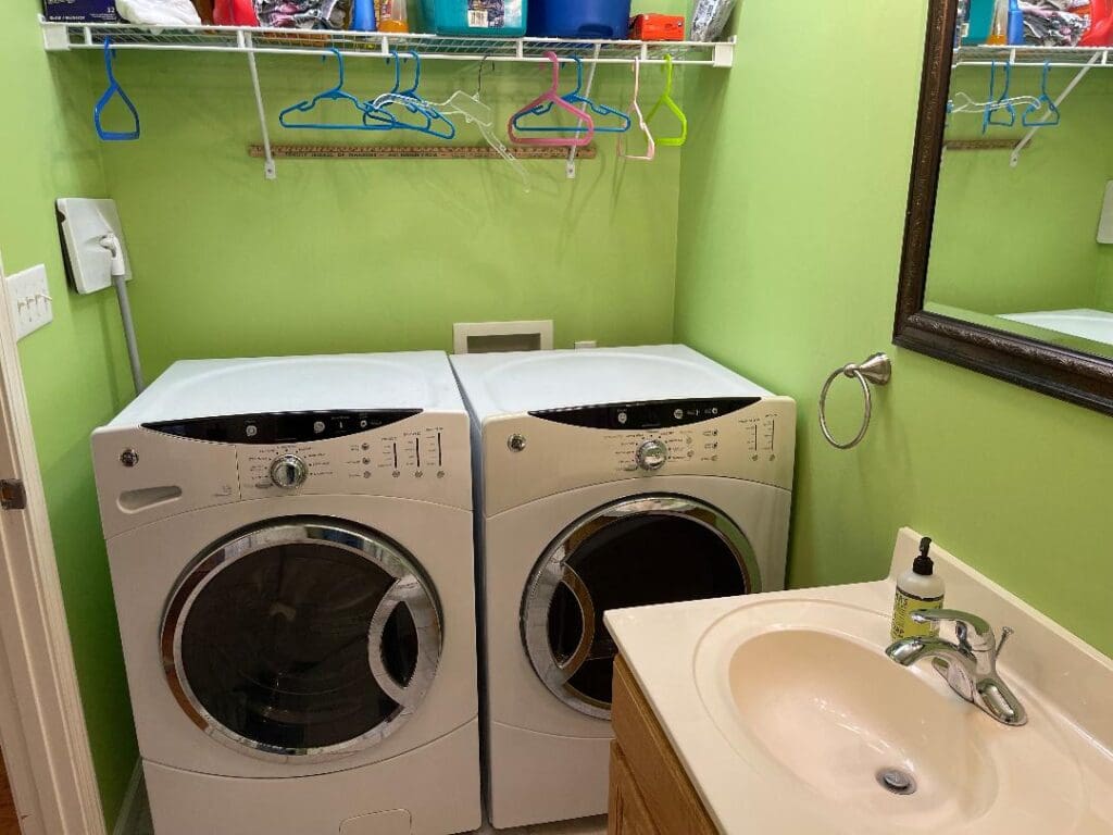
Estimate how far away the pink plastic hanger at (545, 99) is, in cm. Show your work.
Opposite edges: (550, 51), (550, 148)
Real span ≈ 22.9 cm
Span in pixels = 148 − 51 = 97 px
Focal length ≈ 840 px
Distance from the camera = focal length × real span / span in pixels = 840 × 22.9 / 97 = 198.3 cm
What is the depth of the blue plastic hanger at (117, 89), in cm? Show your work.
Opposite edges: (104, 39), (127, 141)
Real span ≈ 22.5 cm
Span in pixels = √((127 − 104)² + (141 − 39)²) = 105 px
Distance from the camera = focal length × real span / span in pixels = 840 × 22.5 / 105 = 180.0 cm
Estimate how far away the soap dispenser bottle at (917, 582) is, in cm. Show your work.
Opposite edges: (927, 536), (913, 637)
Real span ≈ 14.6 cm
Span in pixels = √((927 − 913)² + (637 − 536)²) = 102 px
Distance from the camera = focal length × real span / span in pixels = 840 × 14.6 / 102 = 120.2 cm
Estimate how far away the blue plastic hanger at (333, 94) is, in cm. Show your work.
Opposite edges: (278, 119), (393, 119)
Real span ≈ 26.8 cm
Span in pixels = 393 − 278 = 115 px
Distance from the camera = focal length × real span / span in pixels = 840 × 26.8 / 115 = 195.8 cm
